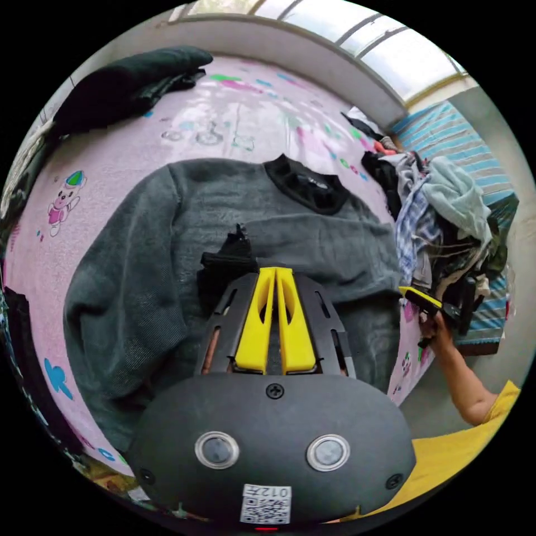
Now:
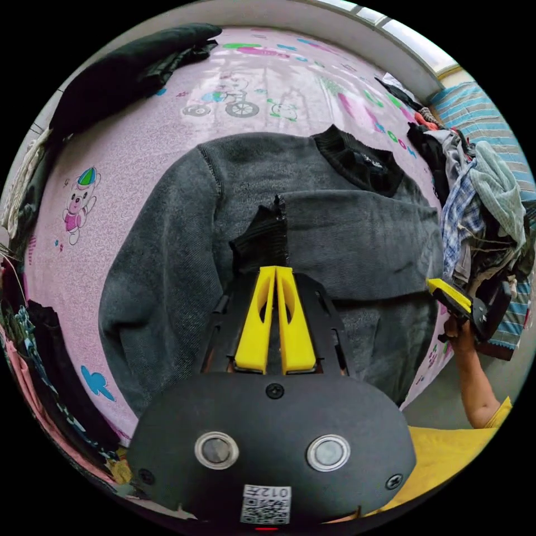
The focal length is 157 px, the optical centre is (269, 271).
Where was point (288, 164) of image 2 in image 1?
[239, 185]
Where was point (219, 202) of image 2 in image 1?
[178, 211]
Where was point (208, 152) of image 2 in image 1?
[175, 171]
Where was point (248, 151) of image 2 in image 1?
[207, 172]
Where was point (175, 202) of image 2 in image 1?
[143, 206]
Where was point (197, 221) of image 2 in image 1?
[157, 221]
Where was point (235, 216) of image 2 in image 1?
[189, 223]
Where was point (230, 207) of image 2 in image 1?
[186, 216]
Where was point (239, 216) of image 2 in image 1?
[193, 223]
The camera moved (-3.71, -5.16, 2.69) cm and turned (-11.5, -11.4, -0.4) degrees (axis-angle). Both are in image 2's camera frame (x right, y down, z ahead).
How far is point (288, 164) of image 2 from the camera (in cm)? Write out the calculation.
Match in image 1: (239, 185)
Lens distortion: too large to triangulate
Estimated depth ≈ 22.3 cm
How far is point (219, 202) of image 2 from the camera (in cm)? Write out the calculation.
Match in image 1: (178, 211)
Lens distortion: too large to triangulate
Estimated depth ≈ 19.6 cm
